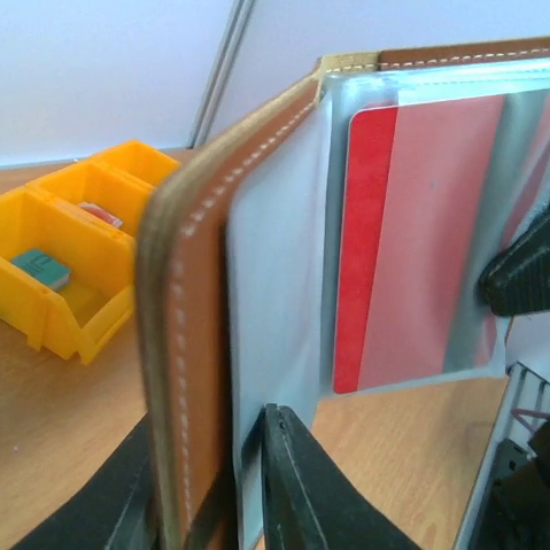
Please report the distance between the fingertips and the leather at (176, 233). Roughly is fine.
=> ~6 cm
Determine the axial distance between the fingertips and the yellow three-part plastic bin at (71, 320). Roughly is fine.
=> ~26 cm
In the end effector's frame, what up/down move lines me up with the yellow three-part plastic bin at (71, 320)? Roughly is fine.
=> 14 cm down
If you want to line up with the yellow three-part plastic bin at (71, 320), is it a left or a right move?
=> Left
